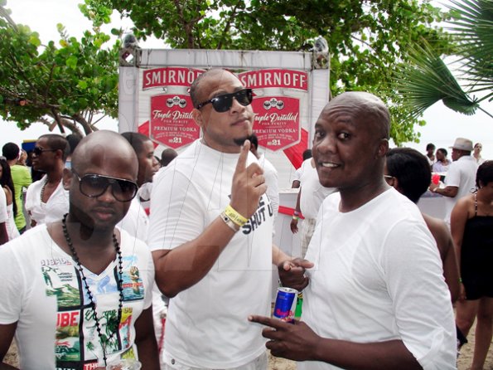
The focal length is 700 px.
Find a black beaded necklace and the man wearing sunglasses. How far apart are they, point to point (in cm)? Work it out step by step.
Black beaded necklace: at (89, 293), depth ≈ 206.6 cm
Man wearing sunglasses: at (215, 236), depth ≈ 216.6 cm
Offset in the image plane ≈ 40.0 cm
Depth offset = 216.6 − 206.6 = 10.0 cm
Total distance = √(offset in the image plane² + depth offset²) = √(40.0² + 10.0²) = 41.2 cm
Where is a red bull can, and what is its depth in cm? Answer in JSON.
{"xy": [285, 304], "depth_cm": 223.6}
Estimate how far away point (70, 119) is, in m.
1.939
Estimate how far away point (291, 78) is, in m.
2.200
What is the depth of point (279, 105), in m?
2.212
